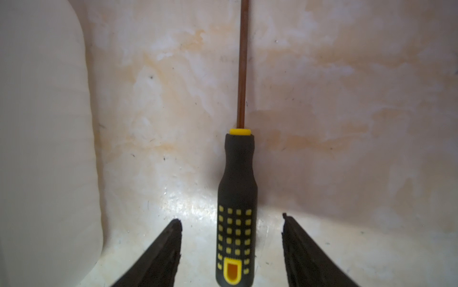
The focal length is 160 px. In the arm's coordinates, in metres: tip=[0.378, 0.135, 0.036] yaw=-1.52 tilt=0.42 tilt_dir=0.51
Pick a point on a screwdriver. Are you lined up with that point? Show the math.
Screwdriver: pixel (236, 198)
Spot straight below the gripper: (228, 234)
Offset right in the picture ≈ 0.005 m
Offset up in the picture ≈ 0.021 m
Picture right, in the arm's axes = (cos(yaw), sin(yaw)) = (cos(-1.52), sin(-1.52)) = (0.051, -0.999)
Picture up, in the arm's axes = (-sin(yaw), cos(yaw)) = (0.999, 0.051)
Move = offset right * picture right + offset up * picture up = 0.005 * (0.051, -0.999) + 0.021 * (0.999, 0.051) = (0.021, -0.004) m
Goal = tip + move = (0.378, 0.135) + (0.021, -0.004) = (0.399, 0.131) m
Distance to move = sqrt(0.021^2 + (-0.004)^2) = 0.021 m
Lined up (within 0.02 m)? 0.021 >= 0.02, so no
